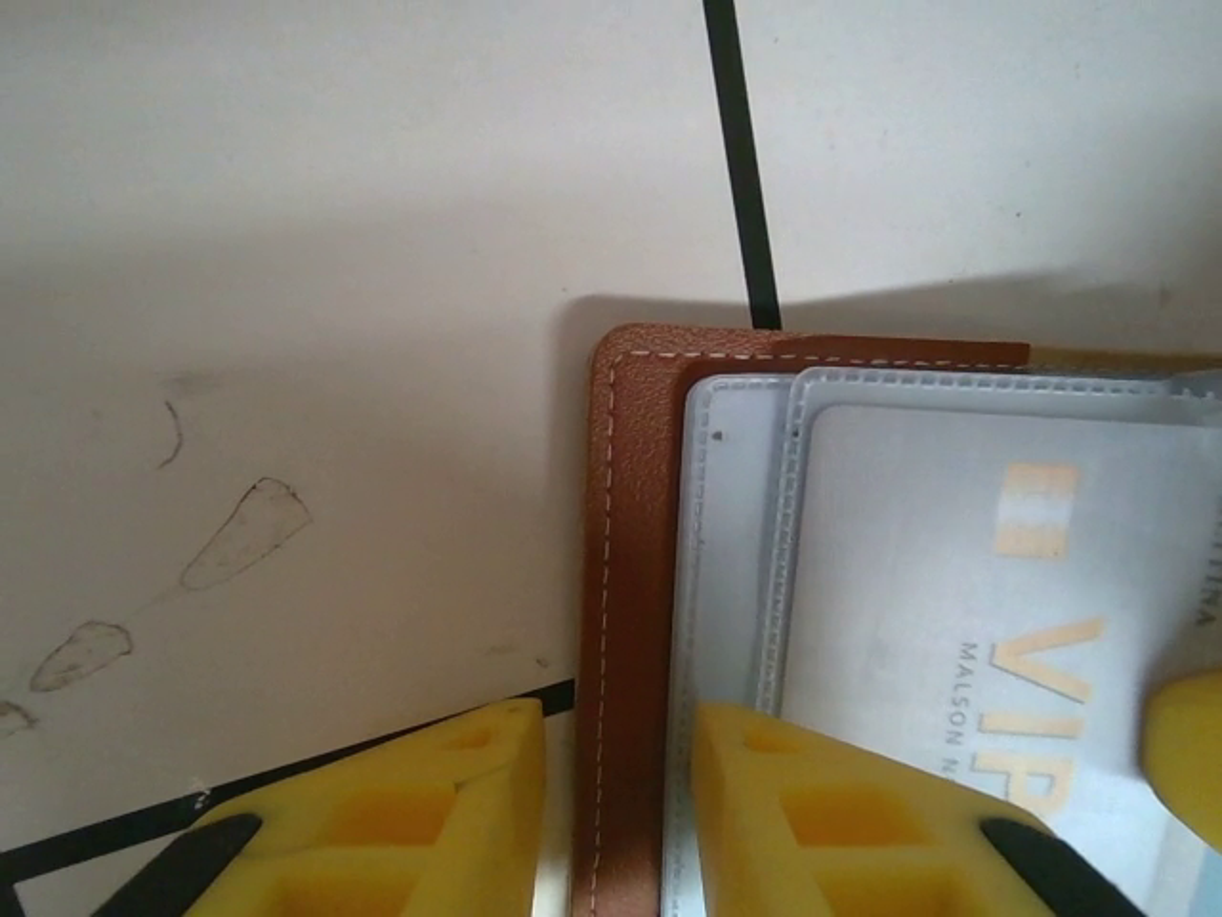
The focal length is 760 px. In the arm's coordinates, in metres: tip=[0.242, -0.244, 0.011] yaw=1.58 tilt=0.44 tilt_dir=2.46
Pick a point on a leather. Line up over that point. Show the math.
Leather: pixel (646, 363)
Going straight down, the gripper lands at: (618, 738)
Gap right in the picture: about 0.002 m
Gap up in the picture: about 0.046 m
Picture right, in the arm's axes = (cos(yaw), sin(yaw)) = (cos(1.58), sin(1.58)) = (-0.009, 1.000)
Picture up, in the arm's axes = (-sin(yaw), cos(yaw)) = (-1.000, -0.009)
Move = gap right * picture right + gap up * picture up = 0.002 * (-0.009, 1.000) + 0.046 * (-1.000, -0.009) = (-0.046, 0.002) m
New position = tip + move = (0.242, -0.244) + (-0.046, 0.002) = (0.196, -0.242) m
Distance to move = sqrt((-0.046)^2 + 0.002^2) = 0.046 m
Lined up already (within 0.02 m)? 0.046 >= 0.02, so no
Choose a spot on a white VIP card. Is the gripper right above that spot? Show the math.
White VIP card: pixel (999, 572)
Going straight down, the gripper lands at: (618, 738)
Gap right in the picture: about 0.040 m
Gap up in the picture: about 0.022 m
Picture right, in the arm's axes = (cos(yaw), sin(yaw)) = (cos(1.58), sin(1.58)) = (-0.009, 1.000)
Picture up, in the arm's axes = (-sin(yaw), cos(yaw)) = (-1.000, -0.009)
Move = gap right * picture right + gap up * picture up = 0.040 * (-0.009, 1.000) + 0.022 * (-1.000, -0.009) = (-0.022, 0.040) m
New position = tip + move = (0.242, -0.244) + (-0.022, 0.040) = (0.220, -0.204) m
Distance to move = sqrt((-0.022)^2 + 0.040^2) = 0.046 m
Lined up (within 0.02 m)? 0.046 >= 0.02, so no
